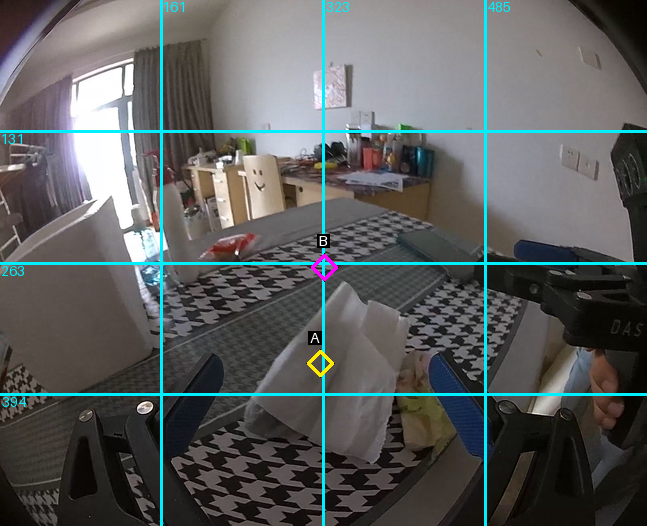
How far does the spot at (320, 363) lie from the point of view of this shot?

About 168 millimetres.

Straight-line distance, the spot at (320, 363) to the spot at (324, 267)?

About 199 millimetres.

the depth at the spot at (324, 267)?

About 352 millimetres.

